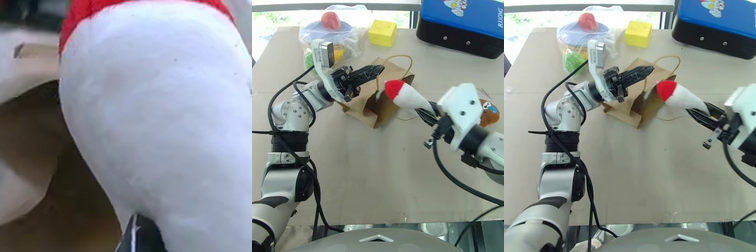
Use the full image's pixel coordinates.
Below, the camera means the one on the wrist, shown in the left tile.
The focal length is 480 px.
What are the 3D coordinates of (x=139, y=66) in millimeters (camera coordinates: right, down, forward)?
(2, -9, 75)

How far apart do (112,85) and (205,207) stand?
0.025 meters

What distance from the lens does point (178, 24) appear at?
78 millimetres

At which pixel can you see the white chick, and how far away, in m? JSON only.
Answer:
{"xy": [167, 107], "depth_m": 0.071}

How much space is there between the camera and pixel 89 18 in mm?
84

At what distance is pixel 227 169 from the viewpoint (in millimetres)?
66

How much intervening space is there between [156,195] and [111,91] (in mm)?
19

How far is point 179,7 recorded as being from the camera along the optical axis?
0.081 metres

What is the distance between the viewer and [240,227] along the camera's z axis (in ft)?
0.207

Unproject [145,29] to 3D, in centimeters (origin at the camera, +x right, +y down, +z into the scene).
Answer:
(0.3, -1.5, 7.7)

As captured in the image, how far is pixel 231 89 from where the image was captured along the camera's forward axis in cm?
7.4

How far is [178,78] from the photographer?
7.2 cm

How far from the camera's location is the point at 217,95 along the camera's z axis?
0.234ft

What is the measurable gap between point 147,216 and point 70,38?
0.036m

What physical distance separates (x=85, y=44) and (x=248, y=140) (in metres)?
0.031
